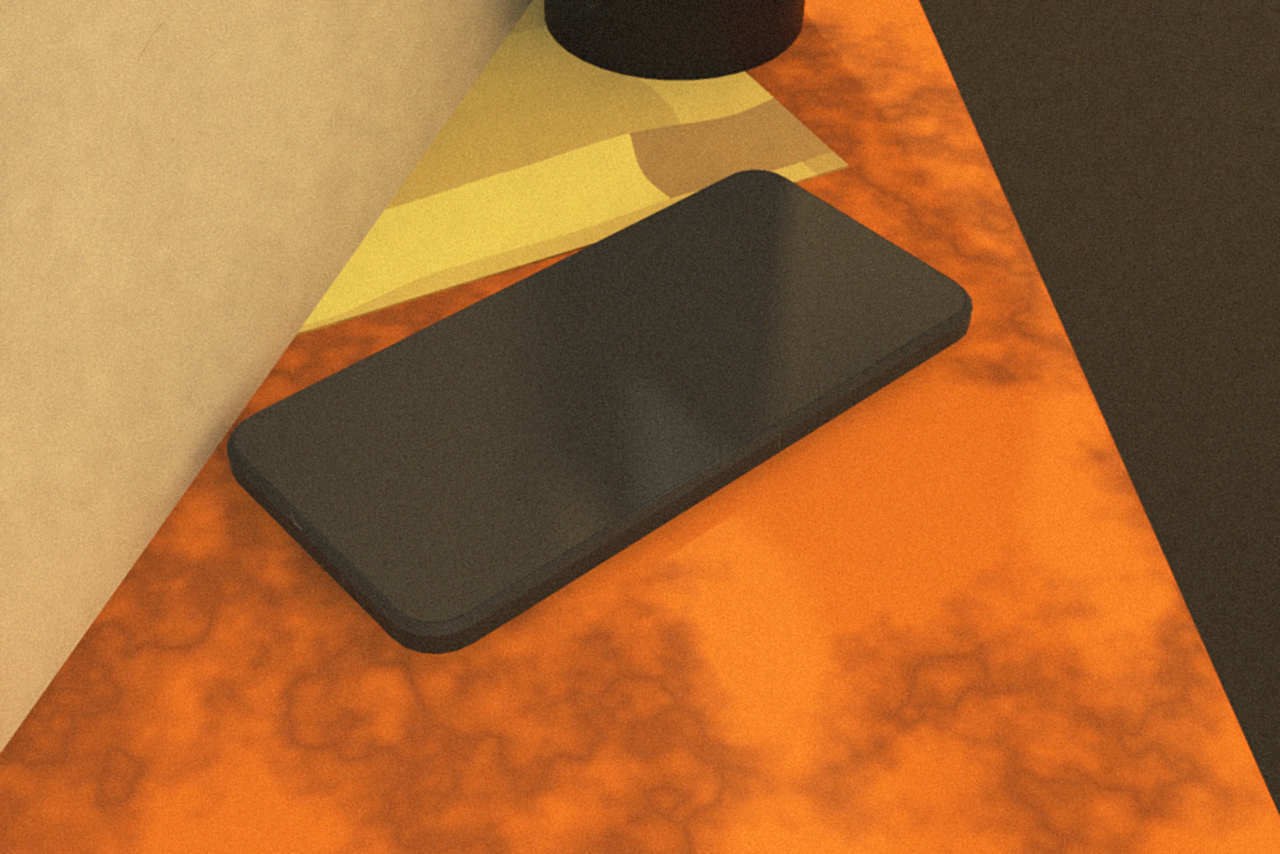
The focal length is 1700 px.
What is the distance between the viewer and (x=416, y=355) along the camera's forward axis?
36.9cm

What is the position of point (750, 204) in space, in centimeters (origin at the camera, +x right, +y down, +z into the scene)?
(2.7, -5.4, 41.2)

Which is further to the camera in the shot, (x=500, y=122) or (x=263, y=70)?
(x=500, y=122)

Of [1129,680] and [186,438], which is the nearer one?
[1129,680]

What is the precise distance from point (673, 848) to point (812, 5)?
0.296 metres

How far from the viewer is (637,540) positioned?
1.107 feet

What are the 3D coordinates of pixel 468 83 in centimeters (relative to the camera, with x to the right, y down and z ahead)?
(-4.7, -9.4, 46.4)

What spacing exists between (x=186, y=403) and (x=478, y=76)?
16.5 cm

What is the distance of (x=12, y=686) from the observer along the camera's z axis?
0.982 feet

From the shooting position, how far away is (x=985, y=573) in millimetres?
335

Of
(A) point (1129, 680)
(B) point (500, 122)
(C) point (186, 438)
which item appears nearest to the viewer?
(A) point (1129, 680)

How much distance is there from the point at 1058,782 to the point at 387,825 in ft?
0.384

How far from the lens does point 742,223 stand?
40.6 centimetres

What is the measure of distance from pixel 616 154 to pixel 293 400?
0.126 meters

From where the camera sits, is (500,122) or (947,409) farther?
(500,122)

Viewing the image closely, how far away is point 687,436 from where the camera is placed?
35.1cm

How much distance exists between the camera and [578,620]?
325 millimetres

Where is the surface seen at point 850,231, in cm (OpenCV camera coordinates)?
(5.0, -4.7, 40.4)

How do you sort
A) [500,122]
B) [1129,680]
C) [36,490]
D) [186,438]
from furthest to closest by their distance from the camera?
[500,122], [186,438], [1129,680], [36,490]

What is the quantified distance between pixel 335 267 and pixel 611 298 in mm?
68

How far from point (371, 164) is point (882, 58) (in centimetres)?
15.7

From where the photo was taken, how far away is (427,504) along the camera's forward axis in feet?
1.100

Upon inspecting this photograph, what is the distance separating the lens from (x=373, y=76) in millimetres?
400
